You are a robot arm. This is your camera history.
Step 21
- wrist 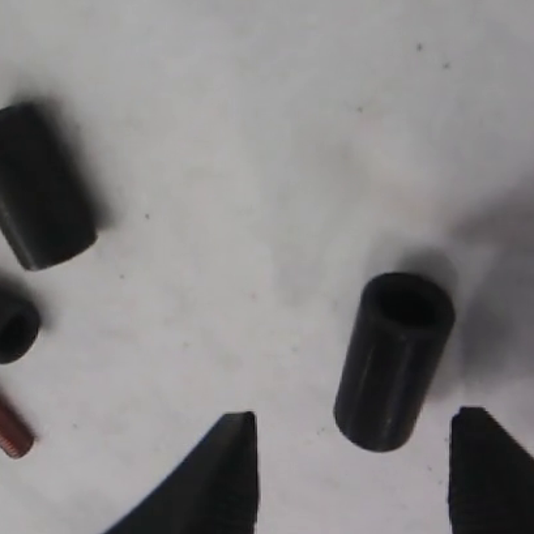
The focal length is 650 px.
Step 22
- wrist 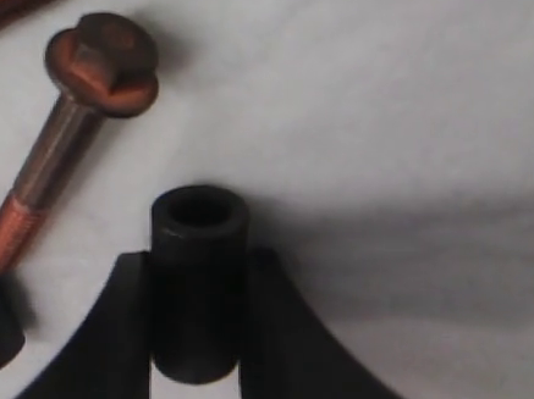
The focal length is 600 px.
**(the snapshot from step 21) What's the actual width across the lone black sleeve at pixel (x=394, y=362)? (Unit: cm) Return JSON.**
{"estimate_cm": 1.7}

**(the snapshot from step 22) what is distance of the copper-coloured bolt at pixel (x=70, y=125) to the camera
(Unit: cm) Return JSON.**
{"estimate_cm": 10.1}

